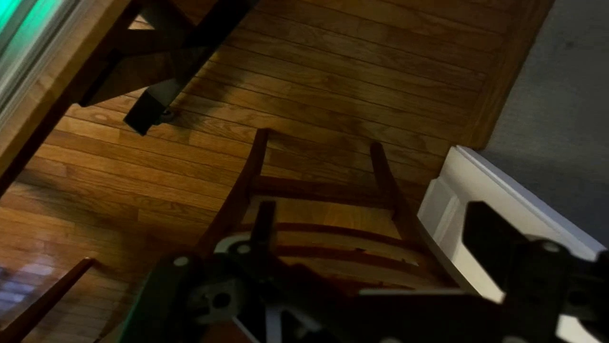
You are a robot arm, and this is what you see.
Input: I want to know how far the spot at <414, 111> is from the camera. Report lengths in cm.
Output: 116.7
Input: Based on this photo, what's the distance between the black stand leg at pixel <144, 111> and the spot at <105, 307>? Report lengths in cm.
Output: 96.8
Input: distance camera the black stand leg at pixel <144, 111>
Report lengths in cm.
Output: 102.4
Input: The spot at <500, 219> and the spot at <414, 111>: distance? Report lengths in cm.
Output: 109.3
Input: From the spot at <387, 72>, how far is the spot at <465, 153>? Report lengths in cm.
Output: 36.3
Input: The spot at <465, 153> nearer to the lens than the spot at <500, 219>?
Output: No.
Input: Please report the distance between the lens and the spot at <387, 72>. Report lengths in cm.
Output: 112.6
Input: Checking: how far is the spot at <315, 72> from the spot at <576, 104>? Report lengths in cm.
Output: 86.1
